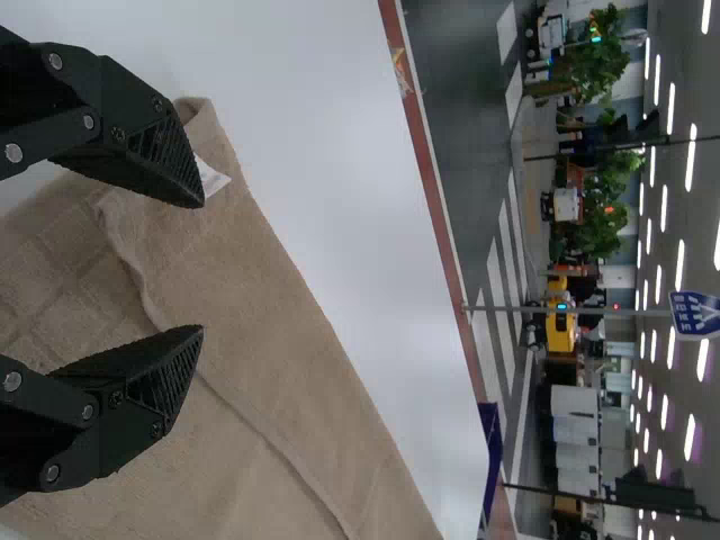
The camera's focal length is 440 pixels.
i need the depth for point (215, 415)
28.2 cm, roughly.

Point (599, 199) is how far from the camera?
Roughly 1027.2 cm.

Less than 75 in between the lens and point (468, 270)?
no

